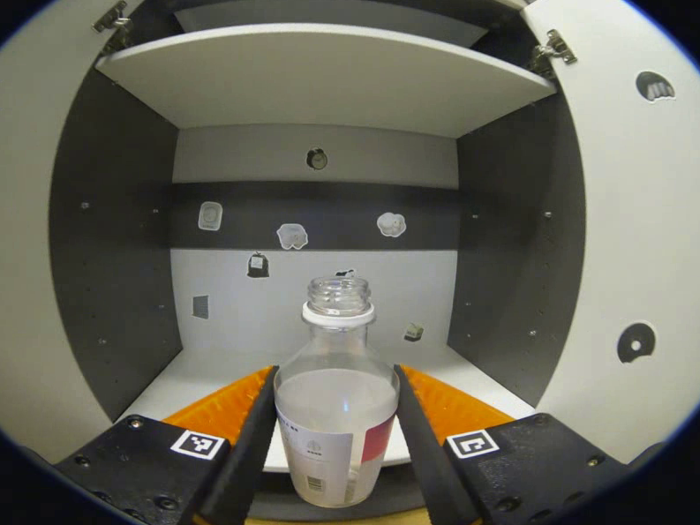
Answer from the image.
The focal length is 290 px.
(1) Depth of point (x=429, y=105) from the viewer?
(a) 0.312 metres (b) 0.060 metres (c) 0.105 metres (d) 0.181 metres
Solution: (a) 0.312 metres
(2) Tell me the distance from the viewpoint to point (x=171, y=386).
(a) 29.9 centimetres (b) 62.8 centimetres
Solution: (a) 29.9 centimetres
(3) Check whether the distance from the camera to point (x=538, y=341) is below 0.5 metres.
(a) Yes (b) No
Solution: (a) Yes
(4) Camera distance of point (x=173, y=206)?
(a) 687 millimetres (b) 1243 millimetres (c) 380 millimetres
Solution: (c) 380 millimetres
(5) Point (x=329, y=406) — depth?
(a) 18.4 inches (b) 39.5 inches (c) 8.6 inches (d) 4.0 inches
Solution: (d) 4.0 inches
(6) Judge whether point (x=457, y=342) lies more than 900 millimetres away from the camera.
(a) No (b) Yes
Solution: (a) No
